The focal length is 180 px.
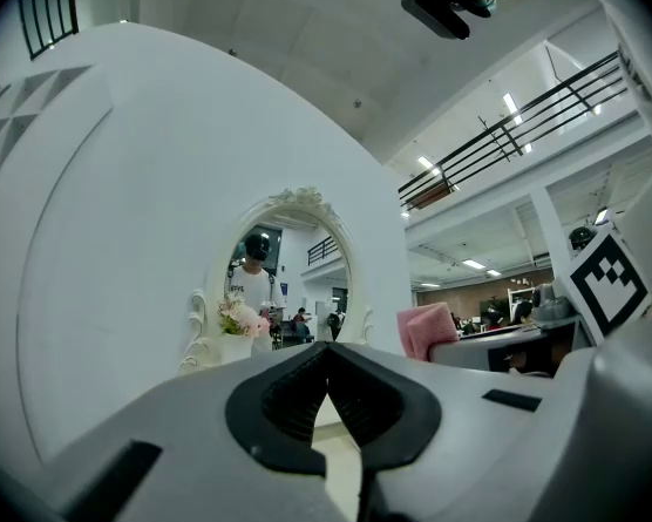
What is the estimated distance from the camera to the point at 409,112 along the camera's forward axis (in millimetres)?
2758

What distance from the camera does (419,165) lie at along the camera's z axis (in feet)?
12.890

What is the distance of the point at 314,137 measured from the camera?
90.3cm

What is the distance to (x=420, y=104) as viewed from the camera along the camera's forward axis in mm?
2517

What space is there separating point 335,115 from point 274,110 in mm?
3872

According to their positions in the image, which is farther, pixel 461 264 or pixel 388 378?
pixel 461 264

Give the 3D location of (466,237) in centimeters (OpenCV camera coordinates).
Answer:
(305.1, -49.1, 324.7)

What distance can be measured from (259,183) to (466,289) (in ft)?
21.523

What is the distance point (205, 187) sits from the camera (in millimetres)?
536

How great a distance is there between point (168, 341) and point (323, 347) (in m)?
0.562

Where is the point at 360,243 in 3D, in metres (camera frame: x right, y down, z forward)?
(0.164, -0.083, 0.825)

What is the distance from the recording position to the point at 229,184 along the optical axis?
58.2 centimetres

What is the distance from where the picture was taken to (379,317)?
2.498 feet

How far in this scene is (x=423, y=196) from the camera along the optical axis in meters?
3.031

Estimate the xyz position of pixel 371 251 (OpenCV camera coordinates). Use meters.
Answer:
(0.221, -0.046, 0.848)

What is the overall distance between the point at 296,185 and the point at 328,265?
375mm

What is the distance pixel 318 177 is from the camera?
2.652ft

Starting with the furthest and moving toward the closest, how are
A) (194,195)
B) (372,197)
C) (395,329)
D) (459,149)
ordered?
(459,149)
(372,197)
(395,329)
(194,195)

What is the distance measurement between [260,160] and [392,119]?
4.100m

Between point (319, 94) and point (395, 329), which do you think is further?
point (319, 94)

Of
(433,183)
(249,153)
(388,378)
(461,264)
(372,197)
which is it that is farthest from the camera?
(461,264)

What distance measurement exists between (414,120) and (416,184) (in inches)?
59.73
